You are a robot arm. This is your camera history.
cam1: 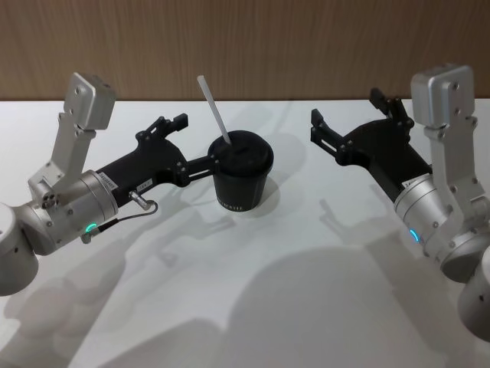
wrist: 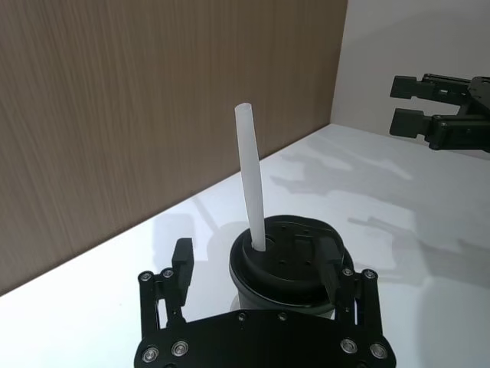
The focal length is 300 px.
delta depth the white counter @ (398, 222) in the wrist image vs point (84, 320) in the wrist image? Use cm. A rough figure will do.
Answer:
14 centimeters
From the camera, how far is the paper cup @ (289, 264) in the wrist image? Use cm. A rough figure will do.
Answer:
20 centimeters
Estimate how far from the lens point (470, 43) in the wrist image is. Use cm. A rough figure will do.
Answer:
57 centimeters
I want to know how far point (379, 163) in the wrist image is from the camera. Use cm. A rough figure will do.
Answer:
61 centimeters
